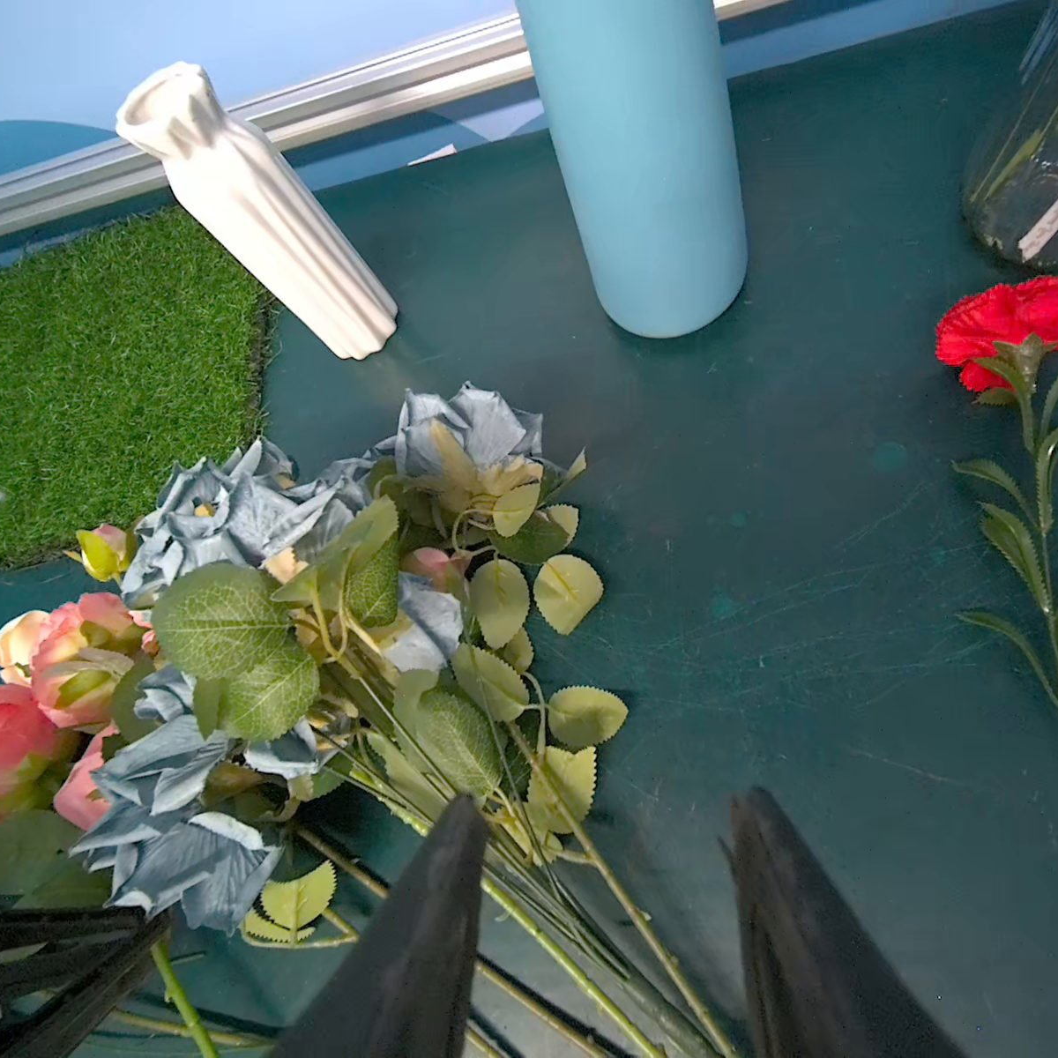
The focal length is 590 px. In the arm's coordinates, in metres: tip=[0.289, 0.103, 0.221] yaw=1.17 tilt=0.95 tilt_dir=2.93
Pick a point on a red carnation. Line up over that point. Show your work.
Red carnation: at (1057, 306)
Going straight down, the gripper lands at: (711, 824)
Offset right in the picture ~ 0.181 m
Offset up in the picture ~ 0.203 m
Picture right, in the arm's axes = (cos(yaw), sin(yaw)) = (cos(1.17), sin(1.17)) = (0.390, 0.921)
Picture up, in the arm's axes = (-sin(yaw), cos(yaw)) = (-0.921, 0.390)
Move = offset right * picture right + offset up * picture up = 0.181 * (0.390, 0.921) + 0.203 * (-0.921, 0.390) = (-0.116, 0.246) m
New position = tip + move = (0.289, 0.103) + (-0.116, 0.246) = (0.173, 0.349) m
Length of the move = sqrt((-0.116)**2 + 0.246**2) = 0.272 m
Already lined up (within 0.02 m)? 0.272 >= 0.02, so no
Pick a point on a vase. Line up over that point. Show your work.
Vase: at (234, 182)
Going straight down, the gripper lands at: (711, 824)
Offset right in the picture ~ -0.221 m
Offset up in the picture ~ 0.292 m
Picture right, in the arm's axes = (cos(yaw), sin(yaw)) = (cos(1.17), sin(1.17)) = (0.390, 0.921)
Picture up, in the arm's axes = (-sin(yaw), cos(yaw)) = (-0.921, 0.390)
Move = offset right * picture right + offset up * picture up = -0.221 * (0.390, 0.921) + 0.292 * (-0.921, 0.390) = (-0.355, -0.090) m
New position = tip + move = (0.289, 0.103) + (-0.355, -0.090) = (-0.066, 0.013) m
Length of the move = sqrt((-0.355)**2 + (-0.090)**2) = 0.366 m
Already lined up (within 0.02 m)? 0.366 >= 0.02, so no
